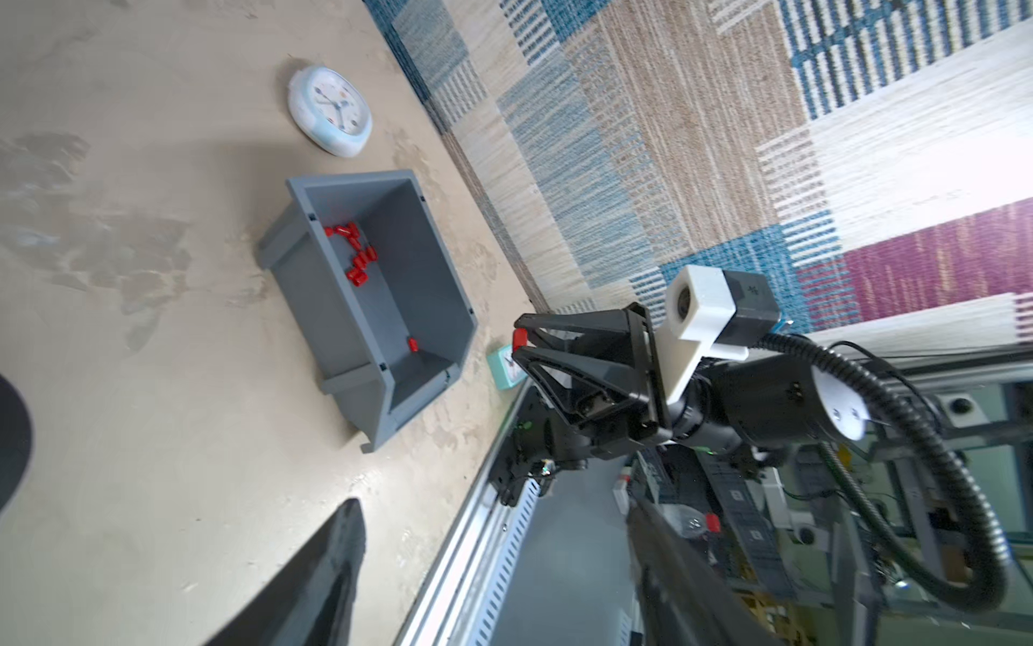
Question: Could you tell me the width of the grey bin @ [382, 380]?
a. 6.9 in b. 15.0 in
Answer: a.

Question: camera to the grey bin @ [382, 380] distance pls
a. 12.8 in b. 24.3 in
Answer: a.

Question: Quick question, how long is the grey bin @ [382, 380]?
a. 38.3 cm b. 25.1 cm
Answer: b.

